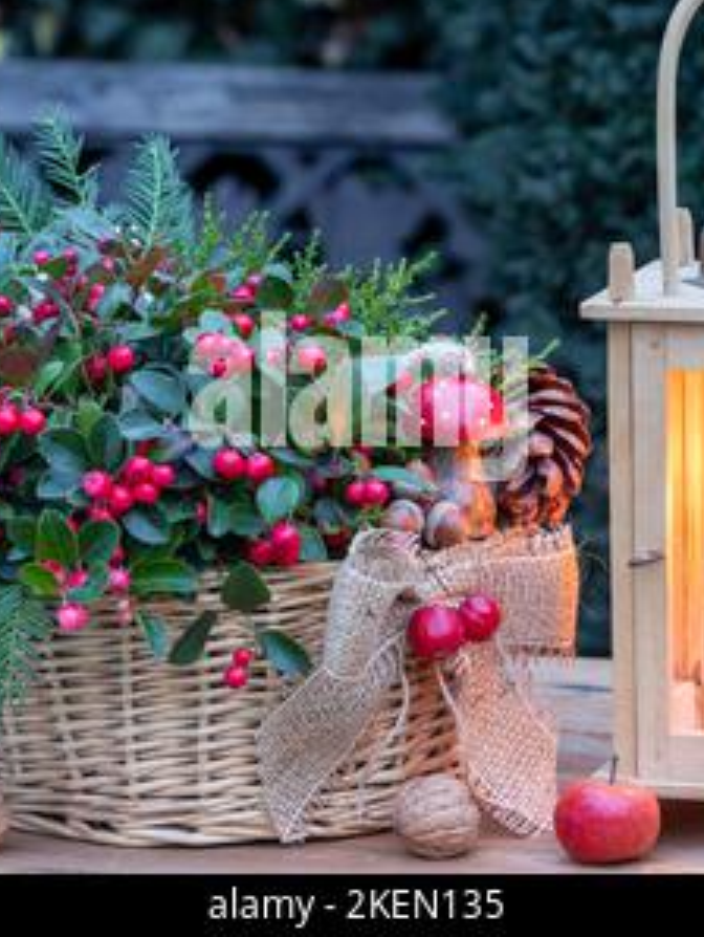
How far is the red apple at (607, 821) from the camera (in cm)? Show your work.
Opposite edges: (554, 821), (661, 821)
True span ≈ 7.0 cm
Apparent span = 661 - 554 = 107 px
Focal length ≈ 4740 px
Depth = focal length · true span / apparent span = 4740 · 7.0 / 107 = 310.1 cm
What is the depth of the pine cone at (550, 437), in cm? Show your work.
Opposite edges: (557, 368), (514, 527)
True span ≈ 11.5 cm
Apparent span = √((557 - 514)² + (527 - 368)²) = 165 px
Depth = focal length · true span / apparent span = 4740 · 11.5 / 165 = 330.4 cm
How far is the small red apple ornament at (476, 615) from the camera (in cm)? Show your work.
Opposite edges: (477, 592), (477, 643)
True span ≈ 3.4 cm
Apparent span = 643 - 592 = 51 px
Depth = focal length · true span / apparent span = 4740 · 3.4 / 51 = 316.0 cm
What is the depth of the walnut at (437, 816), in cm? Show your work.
Opposite edges: (393, 816), (480, 816)
True span ≈ 5.8 cm
Apparent span = 480 - 393 = 87 px
Depth = focal length · true span / apparent span = 4740 · 5.8 / 87 = 316.0 cm
